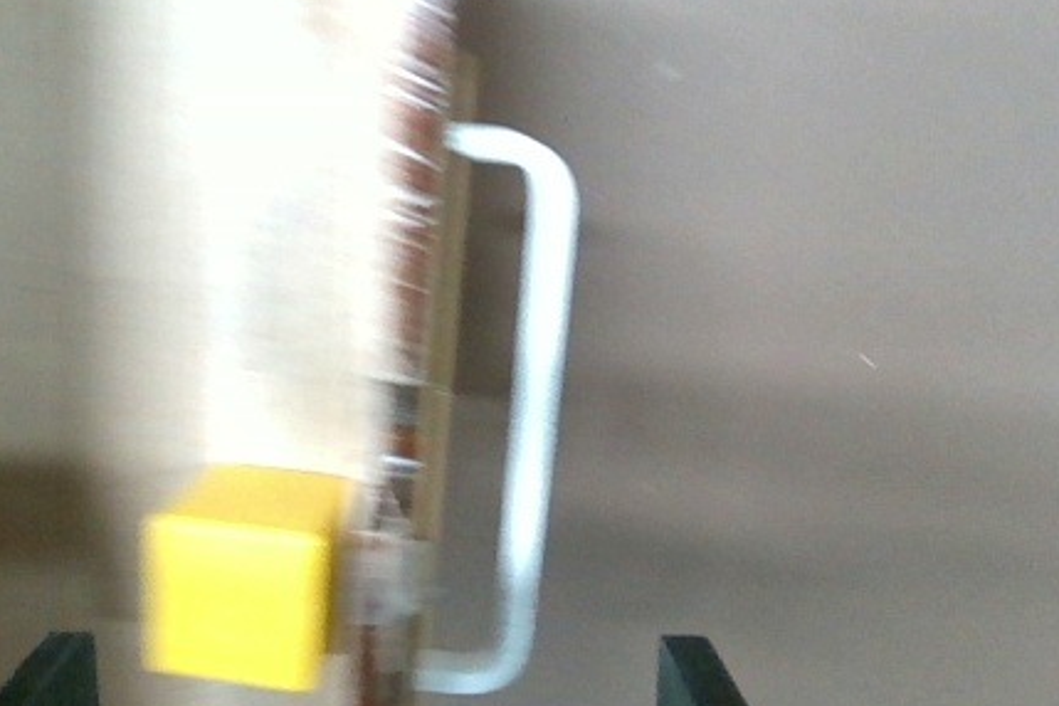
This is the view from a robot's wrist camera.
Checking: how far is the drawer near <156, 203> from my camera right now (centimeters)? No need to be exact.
30 cm
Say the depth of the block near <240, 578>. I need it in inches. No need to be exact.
11 in
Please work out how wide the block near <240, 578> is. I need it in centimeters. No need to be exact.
6 cm
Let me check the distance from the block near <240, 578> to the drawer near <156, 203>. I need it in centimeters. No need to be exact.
12 cm
